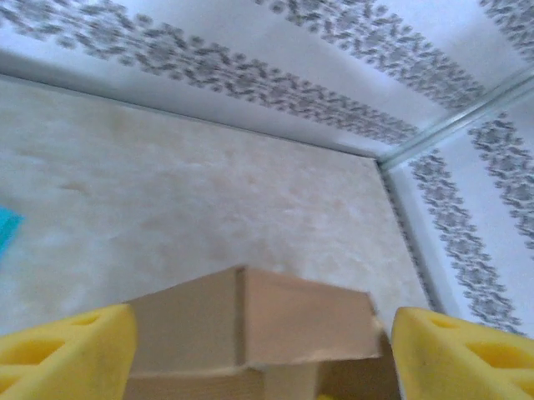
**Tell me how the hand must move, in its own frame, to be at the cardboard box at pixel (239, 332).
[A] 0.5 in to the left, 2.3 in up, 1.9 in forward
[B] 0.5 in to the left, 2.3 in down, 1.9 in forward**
B

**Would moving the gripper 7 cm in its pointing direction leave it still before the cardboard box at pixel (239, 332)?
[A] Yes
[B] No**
B

